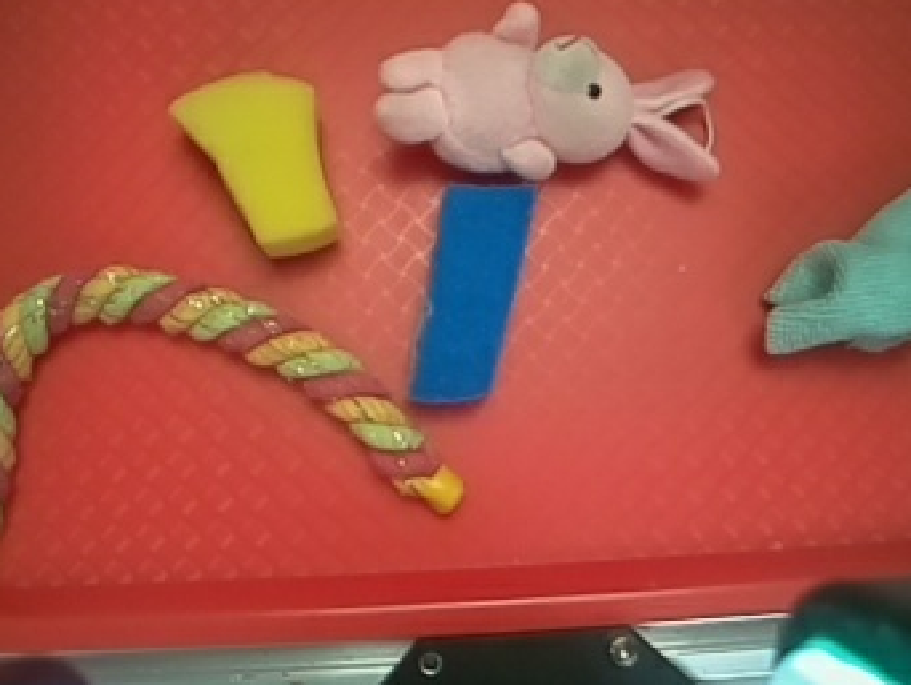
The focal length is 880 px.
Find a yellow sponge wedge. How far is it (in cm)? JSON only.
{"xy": [259, 155], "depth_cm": 27.8}
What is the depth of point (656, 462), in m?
0.289
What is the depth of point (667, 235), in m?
0.295
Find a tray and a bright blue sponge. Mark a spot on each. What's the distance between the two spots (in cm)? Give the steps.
Tray: pixel (54, 17), depth ≈ 29.7 cm
Bright blue sponge: pixel (472, 297), depth ≈ 28.7 cm
Offset in the image plane ≈ 17.6 cm
Depth offset = 29.7 - 28.7 = 1.0 cm
Straight-line distance = √(offset in the image plane² + depth offset²) = √(17.6² + 1.0²) = 17.6 cm
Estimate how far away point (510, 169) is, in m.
0.287
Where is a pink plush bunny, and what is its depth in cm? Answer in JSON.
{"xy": [534, 107], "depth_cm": 27.7}
